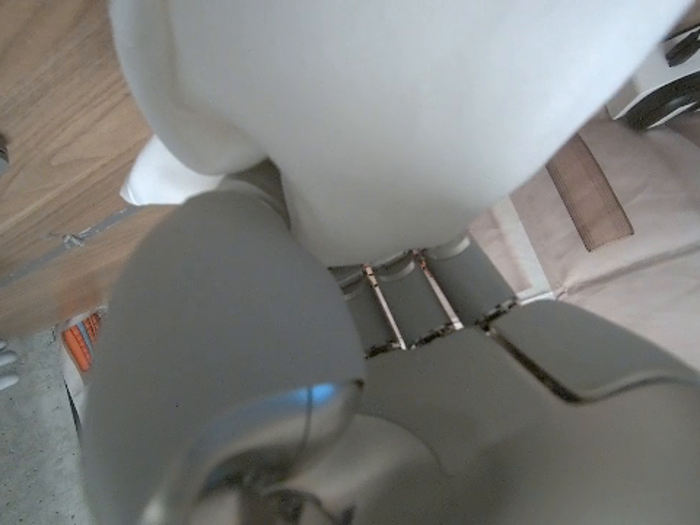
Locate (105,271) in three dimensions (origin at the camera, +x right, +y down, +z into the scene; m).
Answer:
(-0.416, 0.015, 0.536)

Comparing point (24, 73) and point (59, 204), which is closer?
point (24, 73)

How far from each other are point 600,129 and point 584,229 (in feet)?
0.434

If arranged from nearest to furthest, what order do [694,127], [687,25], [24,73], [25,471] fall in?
[24,73], [687,25], [694,127], [25,471]

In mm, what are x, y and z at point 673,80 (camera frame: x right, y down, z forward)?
(363, -187, 385)

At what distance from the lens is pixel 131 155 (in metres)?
0.279

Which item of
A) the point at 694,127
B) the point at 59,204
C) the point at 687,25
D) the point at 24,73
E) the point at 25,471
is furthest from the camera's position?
the point at 25,471

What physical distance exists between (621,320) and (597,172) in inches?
6.92

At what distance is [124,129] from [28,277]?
0.381 meters

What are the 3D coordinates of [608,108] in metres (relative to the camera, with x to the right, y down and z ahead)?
(0.349, -0.191, 0.458)

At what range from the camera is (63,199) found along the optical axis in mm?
306

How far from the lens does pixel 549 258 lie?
44.9cm

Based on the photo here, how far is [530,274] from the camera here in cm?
45.7

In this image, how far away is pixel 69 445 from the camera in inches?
31.74

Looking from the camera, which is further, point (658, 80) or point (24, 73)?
point (658, 80)

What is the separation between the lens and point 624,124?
1.477 feet

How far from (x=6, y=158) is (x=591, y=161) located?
60.1 centimetres

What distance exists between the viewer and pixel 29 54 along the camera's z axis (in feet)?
0.572

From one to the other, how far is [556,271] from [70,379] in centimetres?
109.8

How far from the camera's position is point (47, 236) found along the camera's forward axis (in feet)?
1.202

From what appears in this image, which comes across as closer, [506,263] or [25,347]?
[506,263]

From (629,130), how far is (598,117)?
40 millimetres

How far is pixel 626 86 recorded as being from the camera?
0.416m
